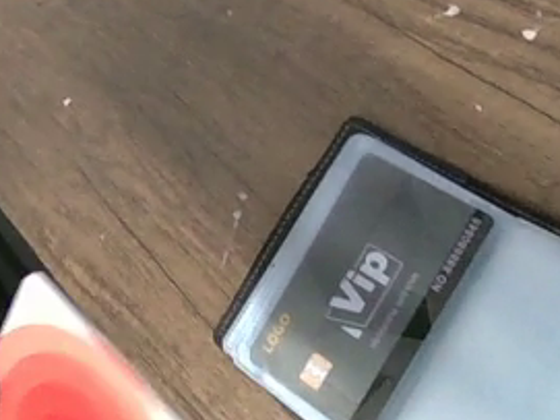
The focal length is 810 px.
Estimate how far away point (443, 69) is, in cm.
29.7
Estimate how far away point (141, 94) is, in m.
0.39
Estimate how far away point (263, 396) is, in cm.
30.4
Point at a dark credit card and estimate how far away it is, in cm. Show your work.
Pixel: (391, 253)
Opposite edges: (306, 400), (429, 185)
Apparent size = √((429 − 306)² + (400 − 185)²) = 248 px
Actual size ≈ 8.5 cm
Depth = focal length × actual size / apparent size = 810 × 8.5 / 248 = 27.8 cm
